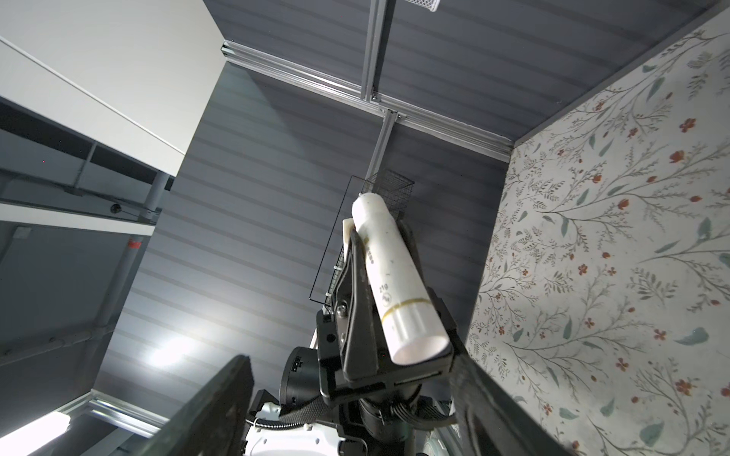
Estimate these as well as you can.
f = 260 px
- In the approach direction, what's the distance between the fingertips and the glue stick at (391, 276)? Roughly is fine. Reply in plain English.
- Along the gripper's pointing direction, the glue stick at (391, 276) lies ahead of the fingertips by 0.03 meters.
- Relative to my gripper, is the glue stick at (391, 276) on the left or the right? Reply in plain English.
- Horizontally, the glue stick at (391, 276) is offset from the gripper to the right.
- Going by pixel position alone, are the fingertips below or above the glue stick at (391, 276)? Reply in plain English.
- In the picture, the fingertips are below the glue stick at (391, 276).
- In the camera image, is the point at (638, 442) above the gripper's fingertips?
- No.
